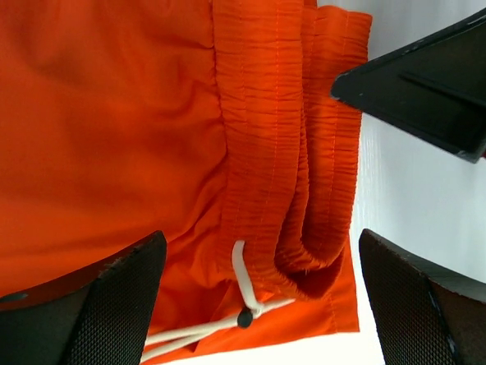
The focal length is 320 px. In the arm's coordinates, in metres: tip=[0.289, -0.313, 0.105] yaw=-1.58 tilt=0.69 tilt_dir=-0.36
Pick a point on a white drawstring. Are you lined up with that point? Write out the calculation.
White drawstring: pixel (179, 337)
Where the gripper would land if it went straight down: (246, 211)
Error right in the picture: about -0.051 m
Error up in the picture: about -0.091 m
Picture right, in the arm's axes = (cos(yaw), sin(yaw)) = (cos(-1.58), sin(-1.58)) = (-0.009, -1.000)
Picture up, in the arm's axes = (-sin(yaw), cos(yaw)) = (1.000, -0.009)
Move = error right * picture right + error up * picture up = -0.051 * (-0.009, -1.000) + (-0.091) * (1.000, -0.009) = (-0.091, 0.052) m
Goal = tip + move = (0.289, -0.313) + (-0.091, 0.052) = (0.198, -0.261) m
Distance to move = sqrt((-0.091)^2 + 0.052^2) = 0.105 m
Lined up (within 0.02 m)? 0.105 >= 0.02, so no
